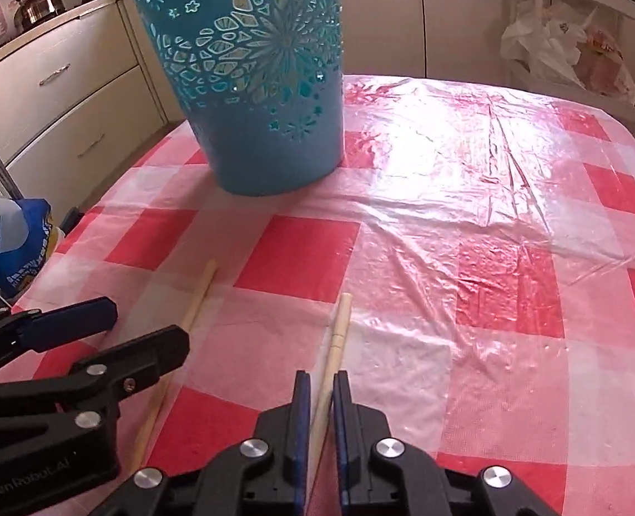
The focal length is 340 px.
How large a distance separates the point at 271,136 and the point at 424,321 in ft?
0.430

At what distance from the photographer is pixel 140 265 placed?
0.642 feet

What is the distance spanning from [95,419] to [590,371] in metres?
0.180

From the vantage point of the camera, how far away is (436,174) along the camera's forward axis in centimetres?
21.2

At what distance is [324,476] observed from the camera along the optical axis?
0.336 ft

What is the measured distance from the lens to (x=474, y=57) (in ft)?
2.631

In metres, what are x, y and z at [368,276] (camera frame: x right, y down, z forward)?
(0.024, 0.009, 0.163)

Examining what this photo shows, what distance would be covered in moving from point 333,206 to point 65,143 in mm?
1215

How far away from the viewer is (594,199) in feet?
0.583

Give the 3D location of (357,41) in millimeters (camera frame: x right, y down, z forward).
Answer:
(120, -683, 909)

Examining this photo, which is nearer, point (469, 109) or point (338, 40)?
point (338, 40)

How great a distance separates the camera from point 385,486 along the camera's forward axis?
0.209ft

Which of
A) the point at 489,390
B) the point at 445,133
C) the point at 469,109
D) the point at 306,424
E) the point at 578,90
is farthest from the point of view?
the point at 578,90

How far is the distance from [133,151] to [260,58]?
137.3 cm

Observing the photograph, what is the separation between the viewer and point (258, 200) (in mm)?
220

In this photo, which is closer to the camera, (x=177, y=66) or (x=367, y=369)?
(x=367, y=369)

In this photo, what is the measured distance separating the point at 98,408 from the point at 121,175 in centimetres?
141.3

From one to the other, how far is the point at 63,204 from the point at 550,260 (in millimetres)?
1331

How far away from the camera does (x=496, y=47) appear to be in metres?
0.745

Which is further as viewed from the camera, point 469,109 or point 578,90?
point 578,90

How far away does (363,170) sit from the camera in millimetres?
227

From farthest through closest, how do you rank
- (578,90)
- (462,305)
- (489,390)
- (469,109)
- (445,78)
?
1. (445,78)
2. (578,90)
3. (469,109)
4. (462,305)
5. (489,390)

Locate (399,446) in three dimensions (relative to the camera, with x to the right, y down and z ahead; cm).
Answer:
(2.0, 4.6, 7.2)
